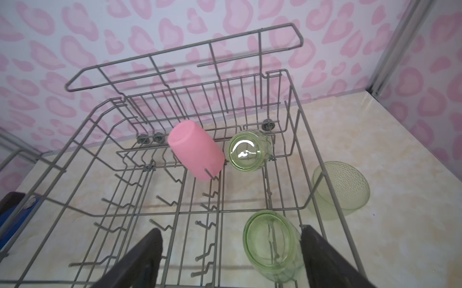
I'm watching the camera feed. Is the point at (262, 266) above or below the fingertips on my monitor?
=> below
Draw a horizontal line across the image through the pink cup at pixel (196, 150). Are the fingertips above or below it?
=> below
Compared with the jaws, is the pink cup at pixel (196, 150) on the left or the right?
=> left
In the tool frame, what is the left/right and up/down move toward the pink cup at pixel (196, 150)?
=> left: 0.056 m and down: 0.049 m
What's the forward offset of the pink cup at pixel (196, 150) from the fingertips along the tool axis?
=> 0.189 m
